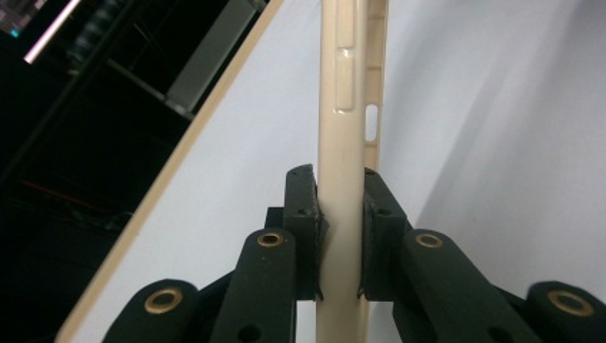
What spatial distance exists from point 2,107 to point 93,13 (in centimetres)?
46.6

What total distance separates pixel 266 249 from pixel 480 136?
0.502 feet

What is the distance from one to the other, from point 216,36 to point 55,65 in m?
0.845

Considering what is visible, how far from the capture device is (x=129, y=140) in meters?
1.361

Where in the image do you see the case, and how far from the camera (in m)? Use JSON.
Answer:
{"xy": [348, 86], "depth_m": 0.078}

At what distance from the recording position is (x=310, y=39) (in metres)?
0.332

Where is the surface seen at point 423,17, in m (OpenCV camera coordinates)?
(0.094, -0.121, 0.241)

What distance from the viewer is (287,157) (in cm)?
26.5

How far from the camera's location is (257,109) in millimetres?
333

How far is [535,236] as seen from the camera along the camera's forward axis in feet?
0.448

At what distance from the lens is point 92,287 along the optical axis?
385 millimetres

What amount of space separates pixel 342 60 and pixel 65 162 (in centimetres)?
154.5

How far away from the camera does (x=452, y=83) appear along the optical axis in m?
0.198

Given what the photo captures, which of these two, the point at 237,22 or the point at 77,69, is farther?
the point at 237,22

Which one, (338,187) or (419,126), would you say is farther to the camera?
(419,126)

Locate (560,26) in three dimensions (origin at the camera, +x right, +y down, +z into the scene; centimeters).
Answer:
(14.4, -8.1, 17.2)

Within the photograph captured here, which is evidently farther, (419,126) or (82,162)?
(82,162)

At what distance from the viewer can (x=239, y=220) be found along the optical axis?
267 mm
